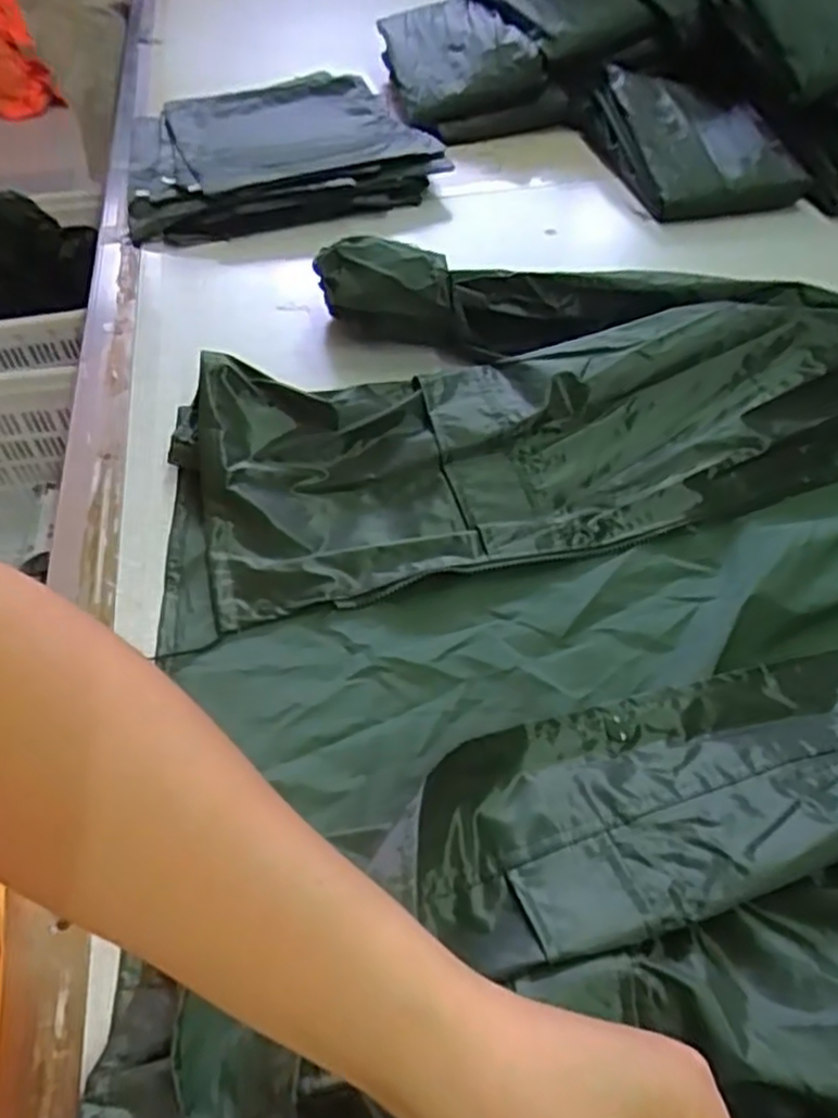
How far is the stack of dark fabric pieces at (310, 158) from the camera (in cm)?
97.5
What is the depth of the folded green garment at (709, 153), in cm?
97.4
